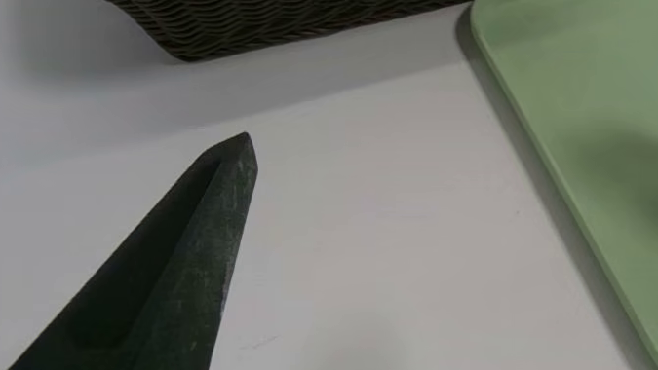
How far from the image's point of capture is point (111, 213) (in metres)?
0.324

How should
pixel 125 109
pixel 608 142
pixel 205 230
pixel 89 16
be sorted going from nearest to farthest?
1. pixel 205 230
2. pixel 608 142
3. pixel 125 109
4. pixel 89 16

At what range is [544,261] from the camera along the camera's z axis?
0.903 feet

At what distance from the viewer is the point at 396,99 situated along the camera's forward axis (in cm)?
34.4

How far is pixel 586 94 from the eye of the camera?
0.326m

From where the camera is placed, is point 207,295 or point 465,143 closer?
point 207,295

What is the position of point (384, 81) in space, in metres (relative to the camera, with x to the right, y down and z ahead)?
(0.032, -0.058, 0.353)

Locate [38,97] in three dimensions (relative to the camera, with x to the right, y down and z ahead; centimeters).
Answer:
(-15.8, -4.9, 37.8)

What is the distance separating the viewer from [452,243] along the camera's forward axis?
28.8cm

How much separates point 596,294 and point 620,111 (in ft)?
0.364

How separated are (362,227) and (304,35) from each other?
0.136m

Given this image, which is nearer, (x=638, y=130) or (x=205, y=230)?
(x=205, y=230)

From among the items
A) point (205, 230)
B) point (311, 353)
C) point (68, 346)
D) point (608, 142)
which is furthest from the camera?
point (608, 142)

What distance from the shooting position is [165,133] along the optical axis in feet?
1.149

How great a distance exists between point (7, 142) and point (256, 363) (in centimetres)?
19.1

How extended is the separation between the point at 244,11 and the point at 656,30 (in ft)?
0.785

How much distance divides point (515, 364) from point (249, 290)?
0.394ft

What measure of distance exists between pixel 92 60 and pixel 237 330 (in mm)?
201

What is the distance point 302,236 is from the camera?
0.991 ft

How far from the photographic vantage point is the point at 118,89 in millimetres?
374

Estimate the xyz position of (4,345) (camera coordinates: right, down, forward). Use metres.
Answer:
(-0.134, 0.067, 0.291)

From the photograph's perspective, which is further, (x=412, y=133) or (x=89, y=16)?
(x=89, y=16)

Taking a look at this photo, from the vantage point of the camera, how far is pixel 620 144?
30.4 cm
